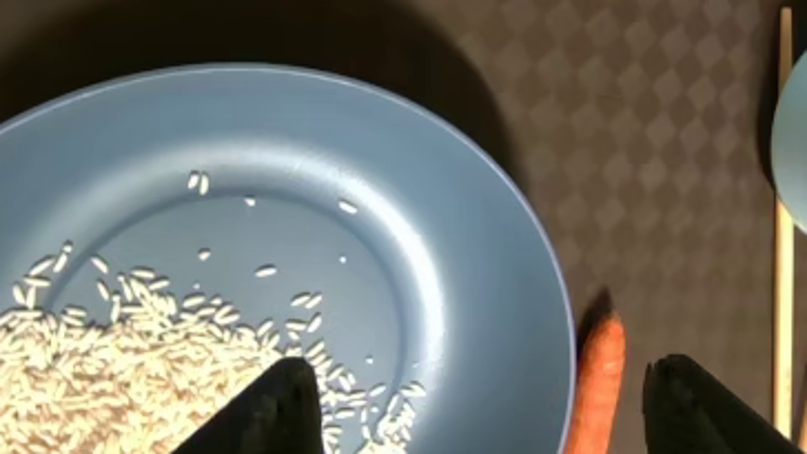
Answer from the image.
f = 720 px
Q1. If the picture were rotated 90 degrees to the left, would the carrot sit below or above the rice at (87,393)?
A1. Above

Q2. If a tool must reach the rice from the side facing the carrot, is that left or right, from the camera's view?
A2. Right

